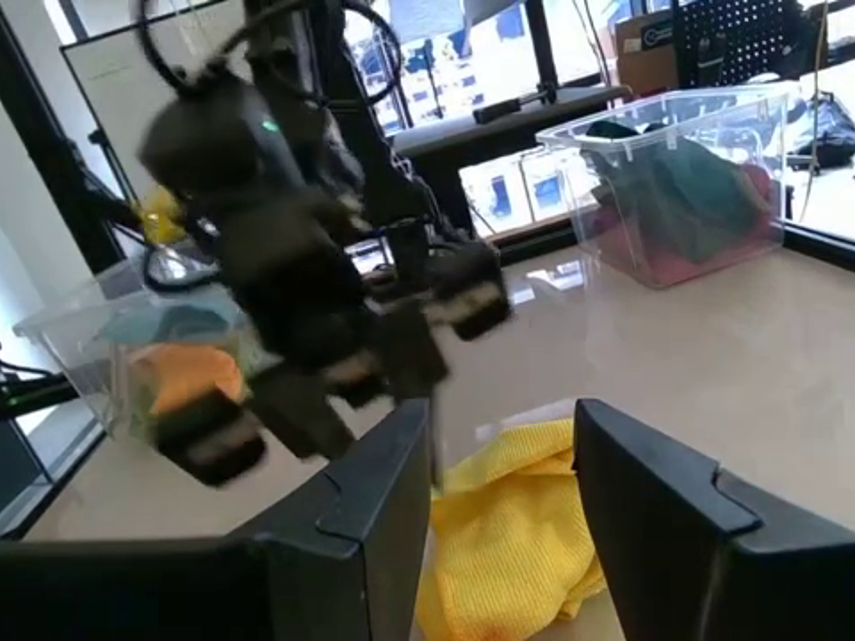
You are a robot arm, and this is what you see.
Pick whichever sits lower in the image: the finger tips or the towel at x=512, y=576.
In the image, the towel at x=512, y=576 appears lower than the finger tips.

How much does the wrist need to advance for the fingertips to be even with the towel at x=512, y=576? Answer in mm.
93mm more.

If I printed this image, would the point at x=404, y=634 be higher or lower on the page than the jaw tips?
In the image, the point at x=404, y=634 appears lower than the jaw tips.

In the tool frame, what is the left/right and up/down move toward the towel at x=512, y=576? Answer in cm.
Move 1.3cm to the right and 12.7cm down.

